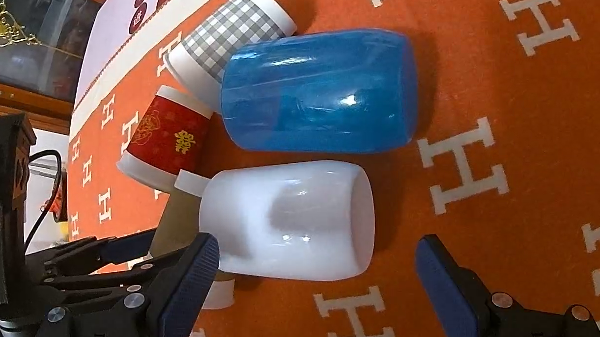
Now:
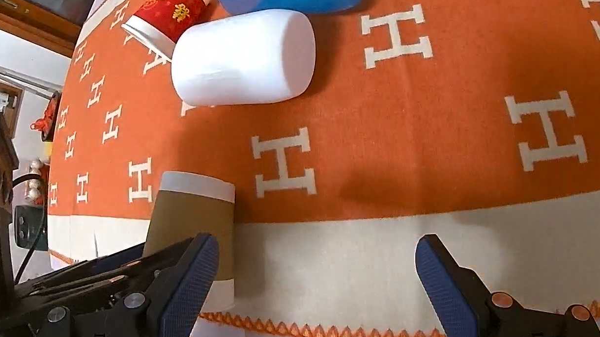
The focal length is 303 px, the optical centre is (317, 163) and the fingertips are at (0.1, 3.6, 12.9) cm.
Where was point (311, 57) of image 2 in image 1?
[371, 214]
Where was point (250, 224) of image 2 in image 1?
out of view
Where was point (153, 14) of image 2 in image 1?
[150, 151]
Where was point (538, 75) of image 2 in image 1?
out of view
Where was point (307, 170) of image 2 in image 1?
[386, 329]
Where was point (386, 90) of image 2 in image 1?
[463, 240]
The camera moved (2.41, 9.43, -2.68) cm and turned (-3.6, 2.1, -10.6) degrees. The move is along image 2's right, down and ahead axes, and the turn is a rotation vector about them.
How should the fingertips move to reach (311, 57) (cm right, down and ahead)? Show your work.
Same point in image 1: (371, 214)
Lens distortion: small
With the camera's turn undone = (371, 214) rotated by (3.6, -2.1, 10.6) degrees = (351, 202)
Parallax in y = 202 - 57 = 145 px
Pixels from centre = 202 - 163 = 39 px
Depth = (focal length * move down - pixels from centre * move ahead) / parallax = (303 * 9.43 - 39 * (-2.68)) / 145 = (2857.29 - (-104.52)) / 145 = 2961.81 / 145 = 20.4 cm
Right of the camera ≈ -0.4 cm
Down from the camera ≈ -7.5 cm
From the fingertips = (right, down, depth) - fingertips = (-0.4, -7.5, 20.4) - (0.1, 3.6, 12.9) = (-0.5, -11.1, 7.5) cm
Would closing now pinch that exact spot? no
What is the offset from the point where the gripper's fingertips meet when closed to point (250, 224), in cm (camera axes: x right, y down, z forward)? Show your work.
Same point in image 1: out of view, so can't triangulate
Depth ≈ 21.1 cm
Right of the camera ≈ -4.8 cm
Down from the camera ≈ 4.5 cm
From the fingertips = (right, down, depth) - fingertips = (-4.8, 4.5, 21.1) - (0.1, 3.6, 12.9) = (-4.9, 0.9, 8.2) cm
Would closing now pinch that exact spot? no
